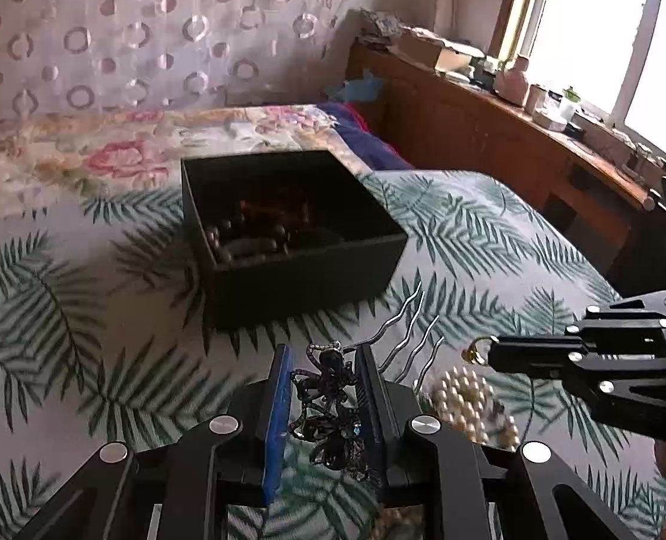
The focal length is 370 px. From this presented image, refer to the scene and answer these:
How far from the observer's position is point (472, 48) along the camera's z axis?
1538 mm

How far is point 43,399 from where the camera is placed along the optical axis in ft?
0.489

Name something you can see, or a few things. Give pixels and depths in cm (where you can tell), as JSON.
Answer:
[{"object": "pearls", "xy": [467, 400], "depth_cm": 20.9}, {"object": "black box", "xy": [290, 241], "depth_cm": 26.5}, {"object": "gold clasp", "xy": [473, 350]}, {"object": "dark beaded hair comb", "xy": [332, 413], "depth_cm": 11.9}]

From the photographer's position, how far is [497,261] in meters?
0.336

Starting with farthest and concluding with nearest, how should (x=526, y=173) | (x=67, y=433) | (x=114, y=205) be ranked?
(x=526, y=173) > (x=114, y=205) > (x=67, y=433)

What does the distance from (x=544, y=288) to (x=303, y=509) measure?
299 mm

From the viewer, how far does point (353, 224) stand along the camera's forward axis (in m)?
0.281

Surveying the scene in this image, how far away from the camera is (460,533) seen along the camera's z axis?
4.9 cm

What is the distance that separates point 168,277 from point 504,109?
1467 millimetres

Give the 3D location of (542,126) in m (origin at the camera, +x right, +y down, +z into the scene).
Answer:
(0.841, -0.569, 1.204)

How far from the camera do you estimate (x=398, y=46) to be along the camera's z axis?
66.32 inches

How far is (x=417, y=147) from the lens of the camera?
5.667 ft

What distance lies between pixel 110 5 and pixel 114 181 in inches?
49.18

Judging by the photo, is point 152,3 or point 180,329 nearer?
point 180,329

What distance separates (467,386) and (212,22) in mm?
2010

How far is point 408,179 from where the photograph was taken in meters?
0.423

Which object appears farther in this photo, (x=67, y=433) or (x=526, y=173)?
(x=526, y=173)

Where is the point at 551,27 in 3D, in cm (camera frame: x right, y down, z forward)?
(117.9, -129.1, 137.2)
